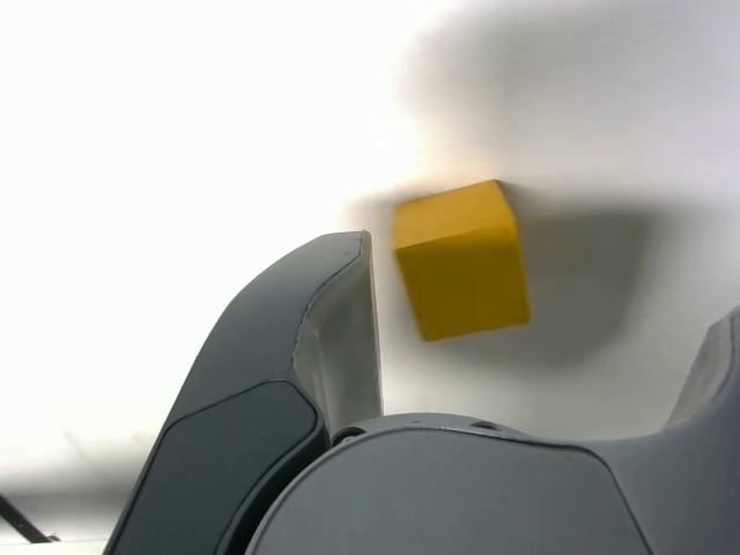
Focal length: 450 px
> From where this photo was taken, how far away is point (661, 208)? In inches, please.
6.8in
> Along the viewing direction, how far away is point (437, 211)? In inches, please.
6.2in
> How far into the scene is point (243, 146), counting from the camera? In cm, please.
17.5cm
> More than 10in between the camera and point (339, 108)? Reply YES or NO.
NO
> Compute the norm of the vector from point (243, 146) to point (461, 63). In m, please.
0.086m
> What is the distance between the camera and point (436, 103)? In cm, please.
16.0cm
